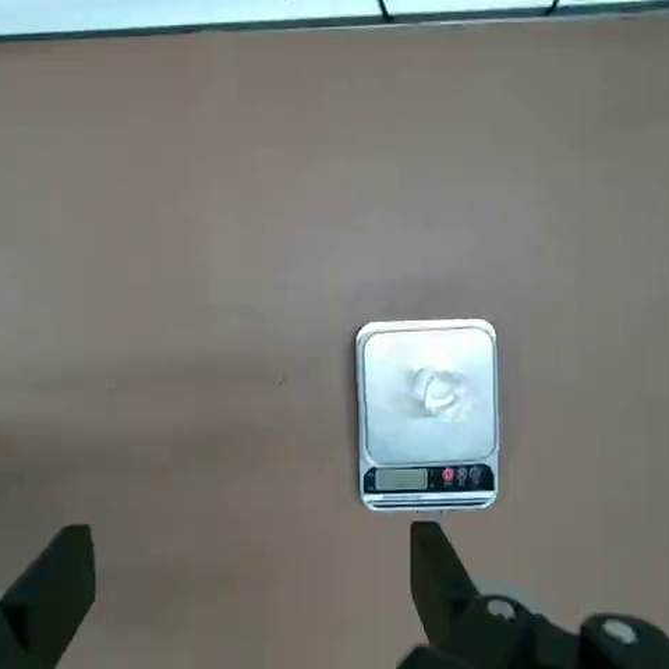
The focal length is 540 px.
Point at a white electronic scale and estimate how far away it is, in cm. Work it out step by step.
Pixel: (429, 443)
Edge pixels: (425, 321), (431, 511)
Size in the image = sqrt((431 - 425)^2 + (511 - 321)^2) = 190 px
Physical size: about 20.4 cm
Distance from the camera = focal length * physical size / size in the image = 540 * 20.4 / 190 = 58.0 cm
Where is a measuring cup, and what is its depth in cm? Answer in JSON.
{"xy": [443, 393], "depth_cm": 55.5}
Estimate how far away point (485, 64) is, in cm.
57.7
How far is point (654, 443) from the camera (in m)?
0.58
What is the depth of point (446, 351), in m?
0.56
